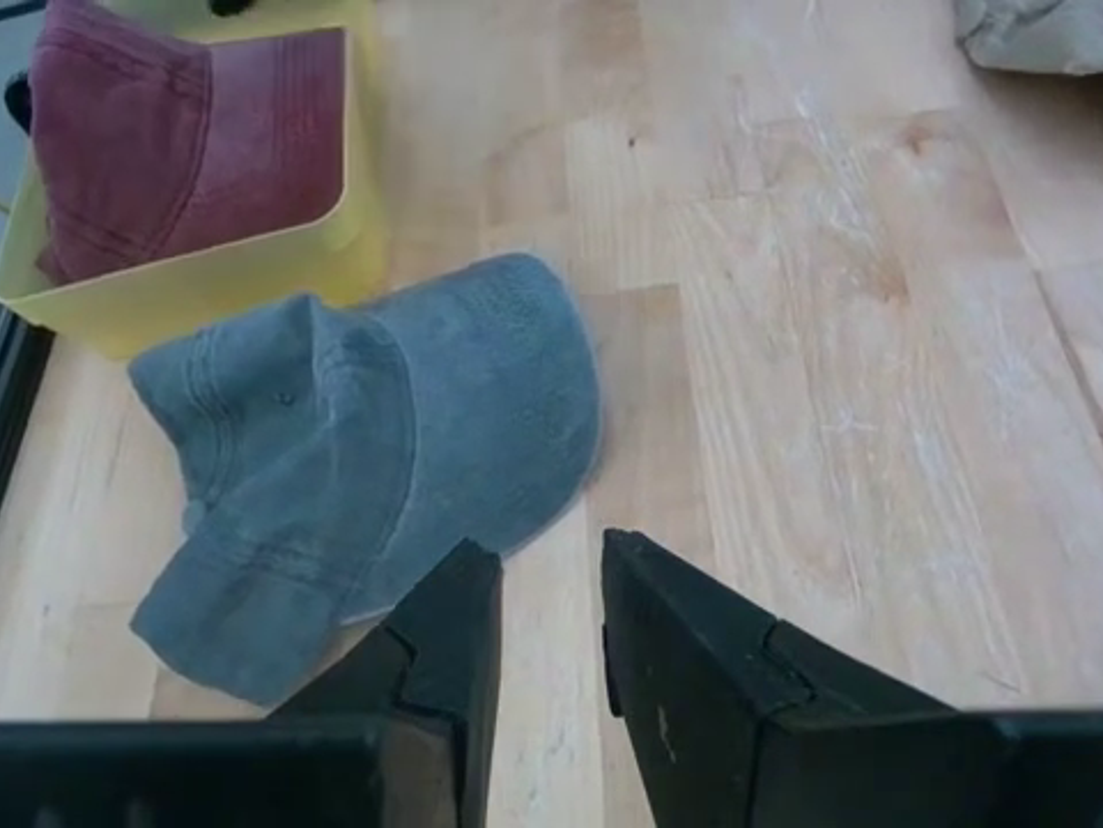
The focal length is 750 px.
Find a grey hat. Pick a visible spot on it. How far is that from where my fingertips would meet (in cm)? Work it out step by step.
Where the fingertips would meet: at (543, 551), depth ~ 11.0 cm
Grey hat: at (384, 424), depth ~ 28.5 cm
Ahead = object depth - fingertip depth = 28.5 - 11.0 = 17.5 cm
Right of the fingertips ~ -4.4 cm
Down from the fingertips ~ -1.8 cm
Straight-line distance = sqrt(ahead**2 + right**2 + down**2) = sqrt(17.5**2 + (-4.4)**2 + (-1.8)**2) = 18.1 cm
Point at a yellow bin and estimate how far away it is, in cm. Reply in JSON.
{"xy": [139, 307], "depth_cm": 37.5}
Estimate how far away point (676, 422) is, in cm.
31.1
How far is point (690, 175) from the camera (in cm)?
36.8
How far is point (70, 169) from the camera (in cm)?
37.1
